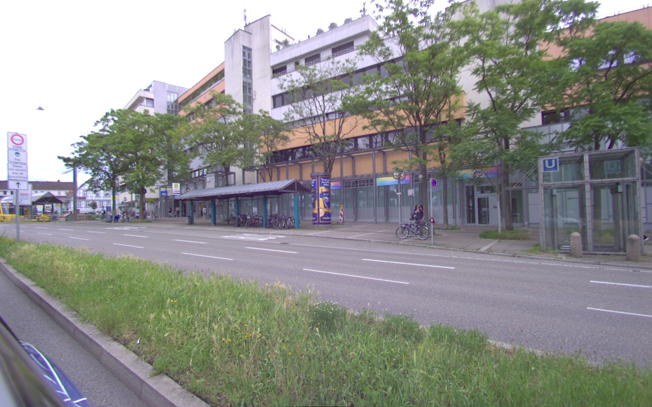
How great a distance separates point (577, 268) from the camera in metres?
9.65

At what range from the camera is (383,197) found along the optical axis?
105 feet

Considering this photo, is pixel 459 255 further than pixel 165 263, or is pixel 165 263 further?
pixel 459 255

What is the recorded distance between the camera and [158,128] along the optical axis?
3742cm

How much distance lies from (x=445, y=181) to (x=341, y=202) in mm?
10393

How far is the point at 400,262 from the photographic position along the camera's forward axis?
10773mm

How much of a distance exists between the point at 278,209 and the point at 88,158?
23438mm

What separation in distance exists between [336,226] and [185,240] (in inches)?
514

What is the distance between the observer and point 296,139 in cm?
3804

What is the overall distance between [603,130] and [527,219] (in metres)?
13.3

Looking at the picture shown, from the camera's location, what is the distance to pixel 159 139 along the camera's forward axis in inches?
1482

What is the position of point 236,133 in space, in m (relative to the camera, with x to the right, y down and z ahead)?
(-8.53, -6.77, 34.41)

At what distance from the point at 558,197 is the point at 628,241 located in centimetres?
248

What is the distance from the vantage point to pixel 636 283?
24.3ft

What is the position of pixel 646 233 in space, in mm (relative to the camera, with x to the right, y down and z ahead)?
(10408, 970, 10829)

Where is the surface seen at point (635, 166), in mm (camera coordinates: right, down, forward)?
(10814, -1217, 11663)

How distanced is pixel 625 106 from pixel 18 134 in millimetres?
22275

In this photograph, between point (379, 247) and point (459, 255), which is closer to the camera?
point (459, 255)

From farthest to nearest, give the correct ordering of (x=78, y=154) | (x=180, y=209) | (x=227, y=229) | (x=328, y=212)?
(x=180, y=209) → (x=78, y=154) → (x=227, y=229) → (x=328, y=212)

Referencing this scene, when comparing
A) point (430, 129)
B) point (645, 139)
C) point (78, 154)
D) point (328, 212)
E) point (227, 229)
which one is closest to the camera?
point (645, 139)

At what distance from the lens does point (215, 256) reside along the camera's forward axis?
11.9 m

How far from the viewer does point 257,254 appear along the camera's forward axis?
42.2 ft

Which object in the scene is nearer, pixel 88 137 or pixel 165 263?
pixel 165 263
